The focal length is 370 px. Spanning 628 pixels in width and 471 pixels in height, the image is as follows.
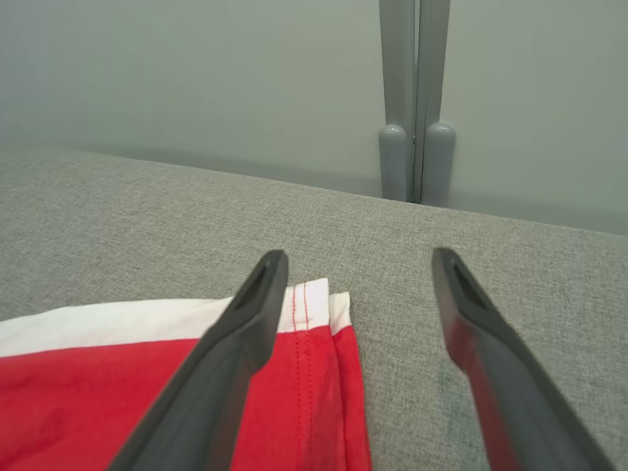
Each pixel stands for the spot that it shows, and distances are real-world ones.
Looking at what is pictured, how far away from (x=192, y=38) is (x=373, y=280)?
0.423 metres

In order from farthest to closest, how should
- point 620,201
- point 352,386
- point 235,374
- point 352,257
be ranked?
point 620,201, point 352,257, point 352,386, point 235,374

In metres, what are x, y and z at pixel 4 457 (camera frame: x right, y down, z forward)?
(-0.114, 0.082, 0.142)

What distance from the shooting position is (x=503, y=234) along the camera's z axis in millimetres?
198

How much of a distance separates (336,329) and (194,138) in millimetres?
520

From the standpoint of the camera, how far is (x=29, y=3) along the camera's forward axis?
507 mm

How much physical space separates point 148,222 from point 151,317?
0.087 m

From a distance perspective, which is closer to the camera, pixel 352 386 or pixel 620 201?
pixel 352 386

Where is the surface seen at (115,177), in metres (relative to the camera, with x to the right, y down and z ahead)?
(-0.146, -0.043, 0.284)

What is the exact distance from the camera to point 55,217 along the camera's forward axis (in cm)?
25.1

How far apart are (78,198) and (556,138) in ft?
1.528

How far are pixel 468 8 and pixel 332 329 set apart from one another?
0.338 m

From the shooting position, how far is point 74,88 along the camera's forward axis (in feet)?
2.004

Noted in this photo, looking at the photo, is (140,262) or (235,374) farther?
(140,262)

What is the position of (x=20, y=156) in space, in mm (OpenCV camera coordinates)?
(-252, -69, 331)

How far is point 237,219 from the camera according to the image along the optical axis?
23.1cm

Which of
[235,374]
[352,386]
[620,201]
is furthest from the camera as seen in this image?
[620,201]

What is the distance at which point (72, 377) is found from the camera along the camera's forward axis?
156 mm

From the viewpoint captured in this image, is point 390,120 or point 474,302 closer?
point 474,302

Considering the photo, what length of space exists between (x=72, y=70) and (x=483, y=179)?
2.056ft

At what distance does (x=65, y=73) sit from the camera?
0.588 m

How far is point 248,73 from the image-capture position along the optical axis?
0.470 metres

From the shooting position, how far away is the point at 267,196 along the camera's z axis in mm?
248
